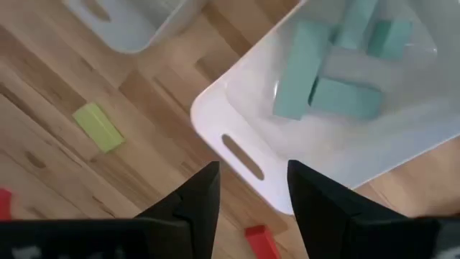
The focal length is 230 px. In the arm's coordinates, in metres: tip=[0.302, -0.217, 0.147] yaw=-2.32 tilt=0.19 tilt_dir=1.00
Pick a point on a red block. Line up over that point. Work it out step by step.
Red block: at (257, 234)
Going straight down, the gripper lands at: (271, 93)
Error right in the picture ≈ -0.006 m
Error up in the picture ≈ -0.197 m
Picture right, in the arm's axes = (cos(yaw), sin(yaw)) = (cos(-2.32), sin(-2.32)) = (-0.681, -0.732)
Picture up, in the arm's axes = (-sin(yaw), cos(yaw)) = (0.732, -0.681)
Move = error right × picture right + error up × picture up = -0.006 × (-0.681, -0.732) + (-0.197) × (0.732, -0.681) = (-0.140, 0.139) m
Target = tip + move = (0.302, -0.217) + (-0.140, 0.139) = (0.162, -0.078) m
Length of the move = √((-0.140)² + 0.139²) = 0.197 m
Lined up before the move (within 0.02 m)? 0.197 ≥ 0.02, so no
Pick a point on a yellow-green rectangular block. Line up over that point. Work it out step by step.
Yellow-green rectangular block: at (90, 117)
Going straight down, the gripper lands at: (271, 93)
Error right in the picture ≈ -0.217 m
Error up in the picture ≈ -0.035 m
Picture right, in the arm's axes = (cos(yaw), sin(yaw)) = (cos(-2.32), sin(-2.32)) = (-0.681, -0.732)
Picture up, in the arm's axes = (-sin(yaw), cos(yaw)) = (0.732, -0.681)
Move = error right × picture right + error up × picture up = -0.217 × (-0.681, -0.732) + (-0.035) × (0.732, -0.681) = (0.122, 0.183) m
Target = tip + move = (0.302, -0.217) + (0.122, 0.183) = (0.424, -0.034) m
Length of the move = √(0.122² + 0.183²) = 0.220 m
Lined up before the move (within 0.02 m)? 0.220 ≥ 0.02, so no
